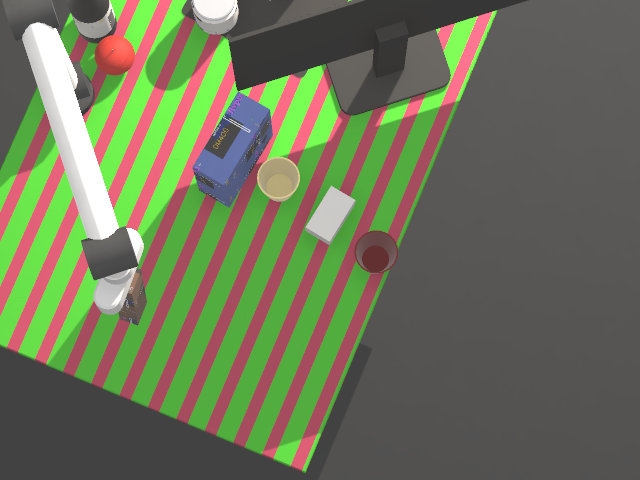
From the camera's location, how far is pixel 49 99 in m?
3.843

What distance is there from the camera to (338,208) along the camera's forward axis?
14.359ft

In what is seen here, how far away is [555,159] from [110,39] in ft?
4.076

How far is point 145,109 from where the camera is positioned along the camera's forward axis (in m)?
4.453

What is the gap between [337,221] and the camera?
4.373 metres

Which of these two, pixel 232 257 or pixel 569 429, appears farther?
pixel 569 429

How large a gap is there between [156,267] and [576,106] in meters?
1.266

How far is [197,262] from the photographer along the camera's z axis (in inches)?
173.39

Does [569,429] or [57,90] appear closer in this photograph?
[57,90]

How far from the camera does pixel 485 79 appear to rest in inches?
206.96

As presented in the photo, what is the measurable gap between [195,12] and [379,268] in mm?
589

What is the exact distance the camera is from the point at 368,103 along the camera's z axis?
14.571 ft

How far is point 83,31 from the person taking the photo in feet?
14.443

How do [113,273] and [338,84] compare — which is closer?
[113,273]

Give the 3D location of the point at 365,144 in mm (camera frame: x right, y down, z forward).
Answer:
(86, -180, 4440)

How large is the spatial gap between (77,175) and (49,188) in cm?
60.9

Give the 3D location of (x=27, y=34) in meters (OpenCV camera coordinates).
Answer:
(-0.479, -0.337, 3.852)
